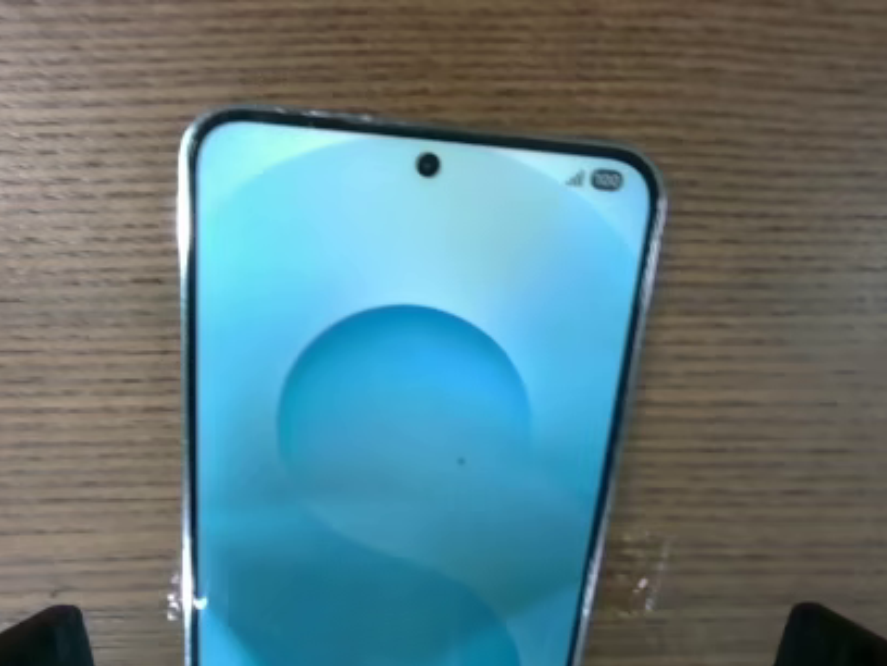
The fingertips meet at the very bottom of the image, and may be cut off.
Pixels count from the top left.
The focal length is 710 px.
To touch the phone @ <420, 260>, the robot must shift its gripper zero centimetres left, four centimetres up and four centimetres forward.
